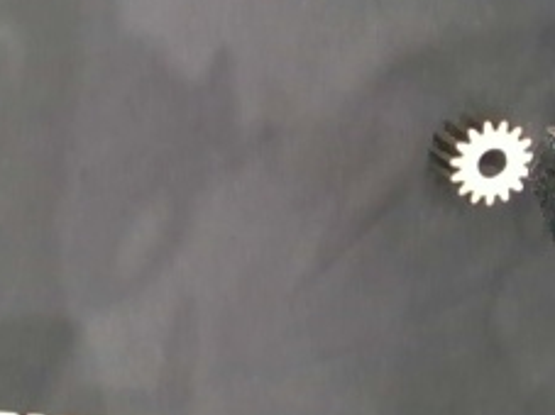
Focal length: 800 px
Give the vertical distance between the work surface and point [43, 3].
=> 0.0 centimeters
